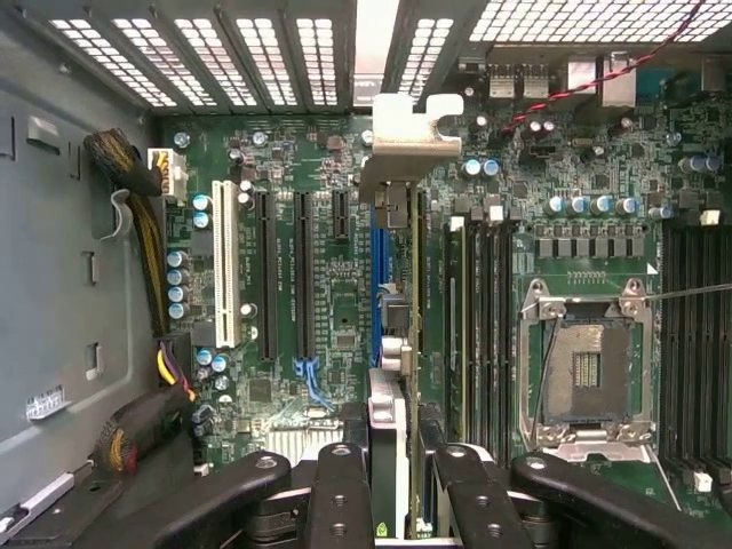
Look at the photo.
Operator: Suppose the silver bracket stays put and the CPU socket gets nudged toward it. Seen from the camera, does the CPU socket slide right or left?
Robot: left
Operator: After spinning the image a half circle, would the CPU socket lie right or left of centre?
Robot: left
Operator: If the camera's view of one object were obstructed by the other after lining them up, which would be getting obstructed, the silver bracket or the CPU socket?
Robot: the CPU socket
